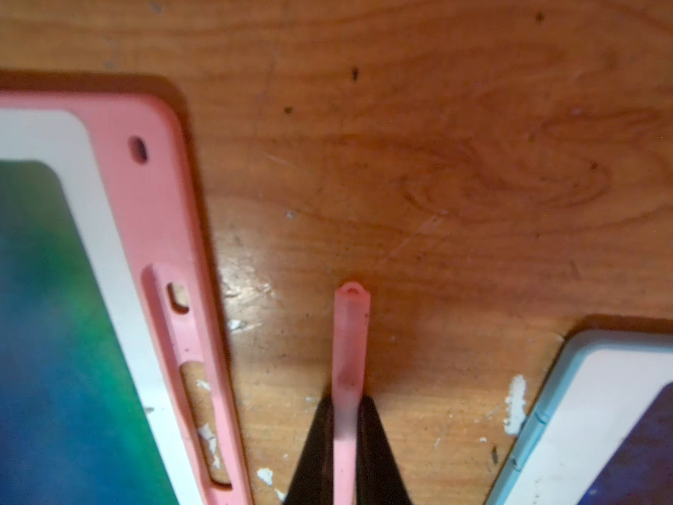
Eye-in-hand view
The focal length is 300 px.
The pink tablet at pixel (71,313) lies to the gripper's left.
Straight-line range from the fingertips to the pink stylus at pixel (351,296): 4.3 centimetres.
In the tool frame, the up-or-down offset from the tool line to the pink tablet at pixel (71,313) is 4.0 centimetres up.
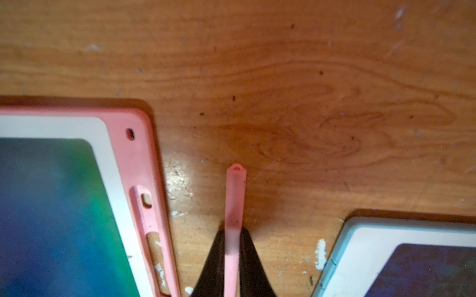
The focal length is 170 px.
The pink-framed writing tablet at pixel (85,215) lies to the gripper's left.
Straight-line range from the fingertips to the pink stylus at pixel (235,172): 4.3 centimetres.
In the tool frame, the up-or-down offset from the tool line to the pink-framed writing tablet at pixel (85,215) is 1.9 centimetres up.
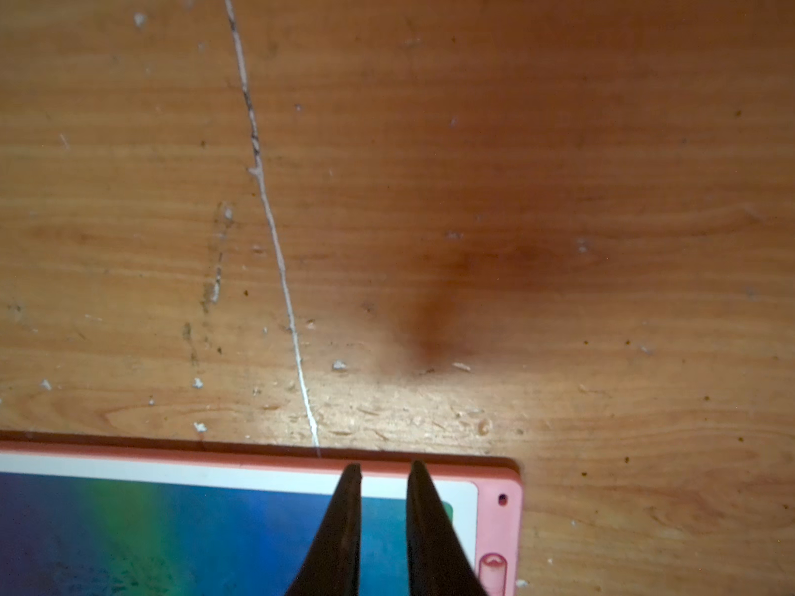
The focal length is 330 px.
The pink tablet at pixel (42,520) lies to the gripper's left.
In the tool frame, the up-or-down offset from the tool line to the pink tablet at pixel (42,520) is 6.4 centimetres down.
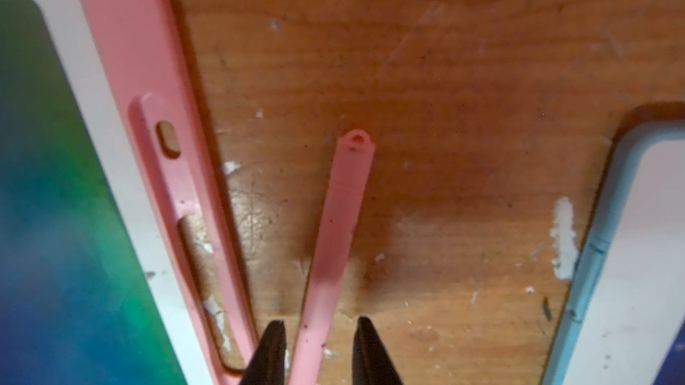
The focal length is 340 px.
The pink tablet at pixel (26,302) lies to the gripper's left.
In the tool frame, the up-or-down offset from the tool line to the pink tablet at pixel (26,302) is 0.5 centimetres up.
